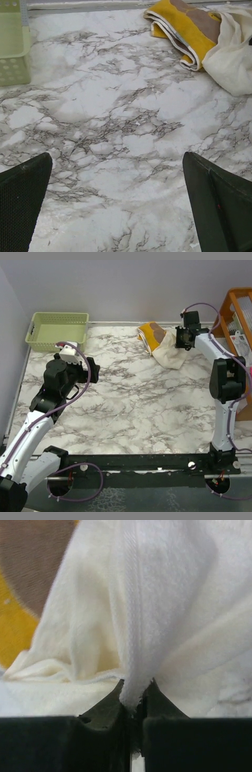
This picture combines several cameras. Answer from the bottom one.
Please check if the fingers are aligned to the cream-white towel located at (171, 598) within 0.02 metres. nope
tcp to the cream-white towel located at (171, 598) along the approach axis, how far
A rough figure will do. roughly 2 centimetres
